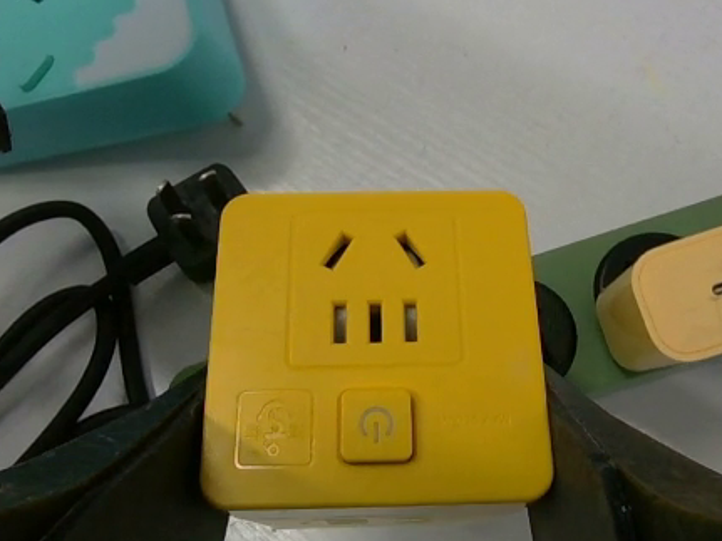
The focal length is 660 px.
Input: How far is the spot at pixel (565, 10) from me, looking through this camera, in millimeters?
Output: 257 mm.
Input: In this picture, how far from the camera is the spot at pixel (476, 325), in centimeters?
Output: 11.5 cm.
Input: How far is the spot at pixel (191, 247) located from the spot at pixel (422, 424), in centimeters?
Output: 14.8 cm.
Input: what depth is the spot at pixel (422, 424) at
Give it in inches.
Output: 4.3 in.
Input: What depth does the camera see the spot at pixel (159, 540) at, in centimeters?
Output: 9.9 cm.
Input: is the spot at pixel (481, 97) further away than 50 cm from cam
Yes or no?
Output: No.
